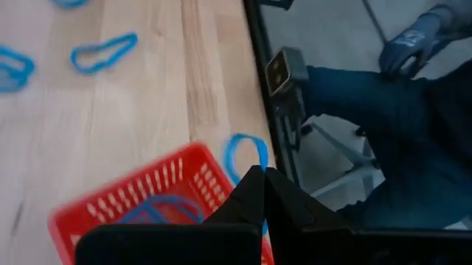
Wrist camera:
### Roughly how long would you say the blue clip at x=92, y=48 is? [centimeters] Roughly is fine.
6 centimeters

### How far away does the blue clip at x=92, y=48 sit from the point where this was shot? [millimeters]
266 millimeters

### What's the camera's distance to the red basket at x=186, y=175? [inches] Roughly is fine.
9 inches

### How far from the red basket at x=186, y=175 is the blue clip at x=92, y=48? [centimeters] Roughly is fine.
18 centimeters

